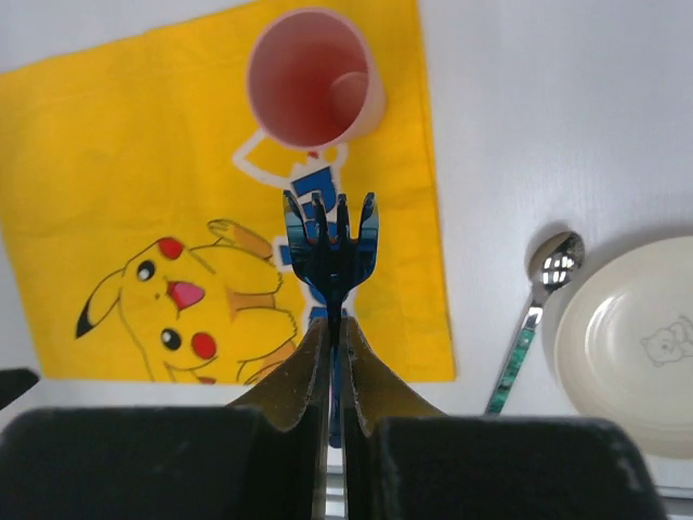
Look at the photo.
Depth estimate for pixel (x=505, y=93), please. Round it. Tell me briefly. Pixel (x=505, y=93) has a depth from the camera of 36 cm.
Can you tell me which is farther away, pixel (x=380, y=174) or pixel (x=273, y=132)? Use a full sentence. Of pixel (x=380, y=174) and pixel (x=273, y=132), the more distant from the viewpoint is pixel (x=380, y=174).
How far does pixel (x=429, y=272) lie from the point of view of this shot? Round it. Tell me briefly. Looking through the camera, pixel (x=429, y=272) is about 41 cm away.
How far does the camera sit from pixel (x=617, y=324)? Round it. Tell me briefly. Pixel (x=617, y=324) sits 37 cm from the camera.
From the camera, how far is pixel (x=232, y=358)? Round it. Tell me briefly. Pixel (x=232, y=358) lies at roughly 49 cm from the camera.
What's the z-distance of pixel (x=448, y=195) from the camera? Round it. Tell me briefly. The camera's distance to pixel (x=448, y=195) comes out to 39 cm.
